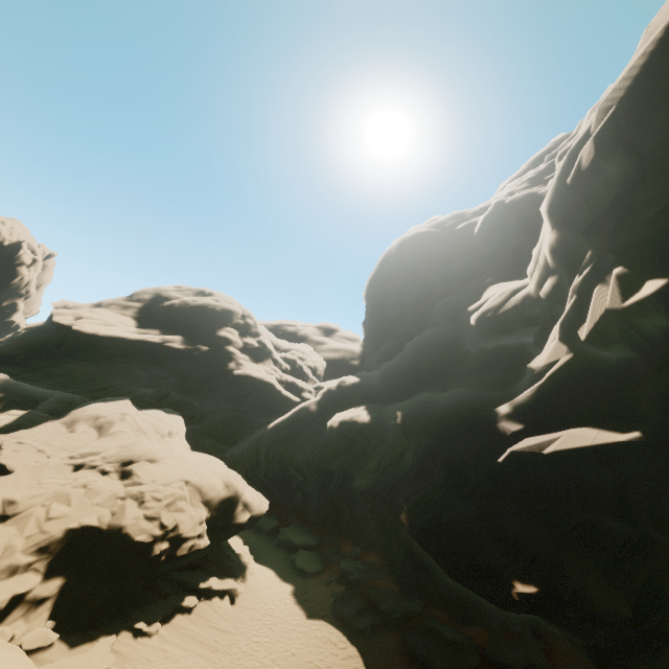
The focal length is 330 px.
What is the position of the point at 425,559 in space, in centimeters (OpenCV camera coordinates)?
(640, 1576, 2341)

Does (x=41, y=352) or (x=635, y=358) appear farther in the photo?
(x=41, y=352)

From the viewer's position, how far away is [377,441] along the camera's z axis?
3281 centimetres

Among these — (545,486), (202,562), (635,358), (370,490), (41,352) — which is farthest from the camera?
(41,352)

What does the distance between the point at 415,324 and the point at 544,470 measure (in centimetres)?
4095

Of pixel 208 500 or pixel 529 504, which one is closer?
pixel 529 504

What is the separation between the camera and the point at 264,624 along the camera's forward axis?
19.3 metres

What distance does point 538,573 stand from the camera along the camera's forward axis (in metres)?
14.9

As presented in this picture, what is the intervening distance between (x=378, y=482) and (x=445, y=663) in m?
11.5

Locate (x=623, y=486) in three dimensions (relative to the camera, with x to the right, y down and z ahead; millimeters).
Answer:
(12610, 6636, 14594)

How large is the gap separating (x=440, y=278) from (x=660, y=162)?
42659 millimetres

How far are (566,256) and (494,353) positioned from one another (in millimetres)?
12164

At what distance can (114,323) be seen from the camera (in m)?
34.7

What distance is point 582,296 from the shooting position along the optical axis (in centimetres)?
1855

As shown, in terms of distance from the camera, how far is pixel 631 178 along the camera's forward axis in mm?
15938

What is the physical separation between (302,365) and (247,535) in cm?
3009

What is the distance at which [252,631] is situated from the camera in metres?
18.4

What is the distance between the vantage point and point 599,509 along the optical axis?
1509cm

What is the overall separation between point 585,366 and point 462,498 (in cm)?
1053

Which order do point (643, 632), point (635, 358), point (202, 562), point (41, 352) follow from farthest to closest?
point (41, 352)
point (202, 562)
point (635, 358)
point (643, 632)

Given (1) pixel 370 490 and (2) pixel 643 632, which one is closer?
(2) pixel 643 632

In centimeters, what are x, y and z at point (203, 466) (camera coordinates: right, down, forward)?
(-908, 915, 2314)

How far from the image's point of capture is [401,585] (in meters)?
23.2
